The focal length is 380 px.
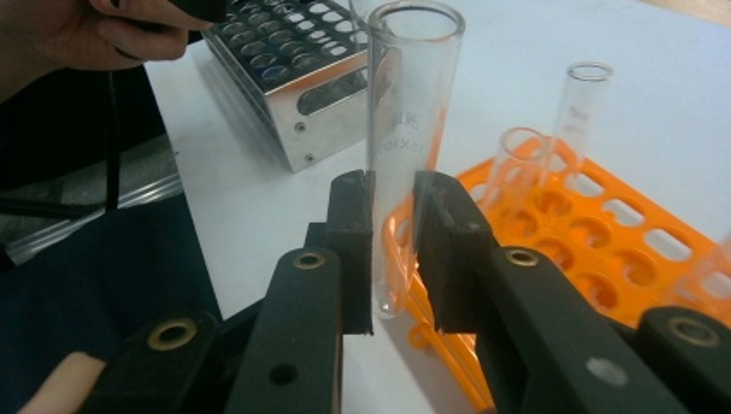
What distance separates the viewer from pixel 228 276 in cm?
24.4

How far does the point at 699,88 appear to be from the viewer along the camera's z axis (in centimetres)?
30.0

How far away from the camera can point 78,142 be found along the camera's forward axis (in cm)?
121.2

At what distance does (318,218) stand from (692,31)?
1.281ft

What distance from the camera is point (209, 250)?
26.0 cm

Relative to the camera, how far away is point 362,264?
7.7 centimetres

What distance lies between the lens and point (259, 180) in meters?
0.298

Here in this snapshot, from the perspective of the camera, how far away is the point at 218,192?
0.295 meters

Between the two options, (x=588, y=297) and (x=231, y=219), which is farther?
(x=231, y=219)

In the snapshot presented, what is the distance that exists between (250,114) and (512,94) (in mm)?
240

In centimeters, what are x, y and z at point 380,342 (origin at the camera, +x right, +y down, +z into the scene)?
(0.8, 7.4, 20.4)

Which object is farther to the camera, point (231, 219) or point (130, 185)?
point (130, 185)

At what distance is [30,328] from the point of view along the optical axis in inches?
11.12

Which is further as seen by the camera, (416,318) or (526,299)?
(416,318)

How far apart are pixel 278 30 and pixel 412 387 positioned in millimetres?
270

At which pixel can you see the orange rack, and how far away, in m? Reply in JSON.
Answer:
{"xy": [595, 250], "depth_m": 0.169}

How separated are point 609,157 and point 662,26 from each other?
20.6 cm

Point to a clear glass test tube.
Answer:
[406,104]

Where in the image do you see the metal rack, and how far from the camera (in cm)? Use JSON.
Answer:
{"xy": [297, 78], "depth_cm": 24.8}

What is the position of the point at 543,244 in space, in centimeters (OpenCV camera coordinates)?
(8.4, 1.8, 17.5)
